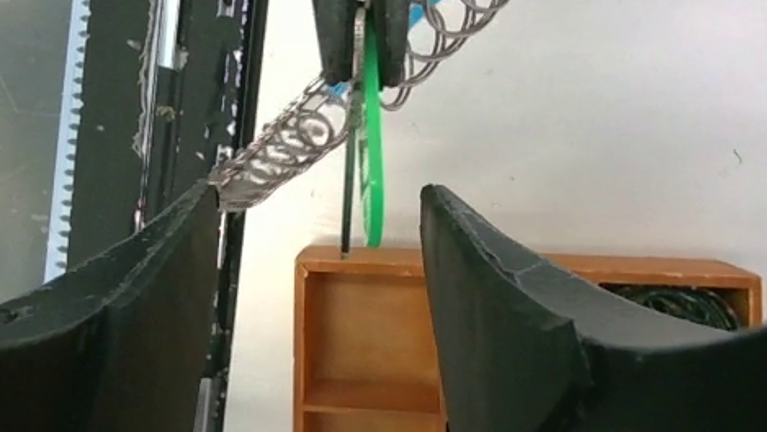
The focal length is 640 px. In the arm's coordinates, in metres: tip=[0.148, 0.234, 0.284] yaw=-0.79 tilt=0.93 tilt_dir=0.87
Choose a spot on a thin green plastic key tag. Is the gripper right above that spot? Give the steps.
Thin green plastic key tag: pixel (370, 131)
Spot straight below the gripper: (374, 165)
Gap right in the image ≈ 0.013 m
Gap up in the image ≈ 0.015 m
Image right, in the arm's axes = (cos(yaw), sin(yaw)) = (cos(-0.79), sin(-0.79)) = (0.704, -0.710)
Image up, in the arm's axes = (-sin(yaw), cos(yaw)) = (0.710, 0.704)
Move = gap right × image right + gap up × image up = 0.013 × (0.704, -0.710) + 0.015 × (0.710, 0.704) = (0.020, 0.001) m
Goal = tip + move = (0.148, 0.234) + (0.020, 0.001) = (0.168, 0.235) m
Distance to move = √(0.020² + 0.001²) = 0.02002 m
Lined up (within 0.02 m)? 0.02002 ≥ 0.02, so no
